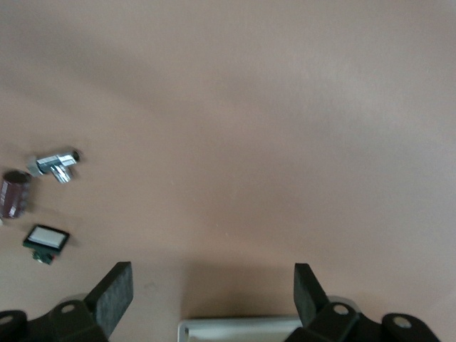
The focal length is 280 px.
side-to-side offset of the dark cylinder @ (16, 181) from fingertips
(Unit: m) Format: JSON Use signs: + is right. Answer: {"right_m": -0.263}
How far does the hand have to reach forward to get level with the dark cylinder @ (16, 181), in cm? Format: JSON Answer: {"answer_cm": 18.9}
